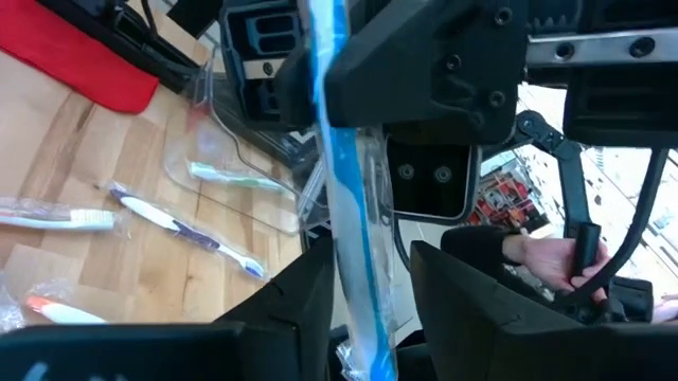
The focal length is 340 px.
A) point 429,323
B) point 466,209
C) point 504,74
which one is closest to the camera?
point 429,323

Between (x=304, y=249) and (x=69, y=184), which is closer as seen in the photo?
(x=69, y=184)

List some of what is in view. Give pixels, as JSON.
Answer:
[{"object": "blue toothbrush", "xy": [341, 201]}]

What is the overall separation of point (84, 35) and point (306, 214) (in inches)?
14.45

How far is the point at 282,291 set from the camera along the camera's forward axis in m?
0.071

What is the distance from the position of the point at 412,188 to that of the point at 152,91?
0.398 m

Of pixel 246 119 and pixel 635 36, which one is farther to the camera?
pixel 246 119

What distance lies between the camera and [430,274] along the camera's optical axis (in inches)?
3.41

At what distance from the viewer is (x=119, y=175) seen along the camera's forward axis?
0.333 metres

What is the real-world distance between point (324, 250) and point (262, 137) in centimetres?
50.3

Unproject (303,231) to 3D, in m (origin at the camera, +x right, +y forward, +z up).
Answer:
(-0.062, 0.552, -0.061)

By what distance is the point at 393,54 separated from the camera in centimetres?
7.8

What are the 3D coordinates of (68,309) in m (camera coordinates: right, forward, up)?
(-0.191, 0.237, -0.081)

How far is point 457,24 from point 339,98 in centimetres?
5.4

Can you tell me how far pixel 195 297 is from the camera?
33.1cm

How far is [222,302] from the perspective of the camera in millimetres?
355

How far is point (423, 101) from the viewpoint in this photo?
0.296 ft

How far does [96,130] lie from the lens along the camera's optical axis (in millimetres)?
339
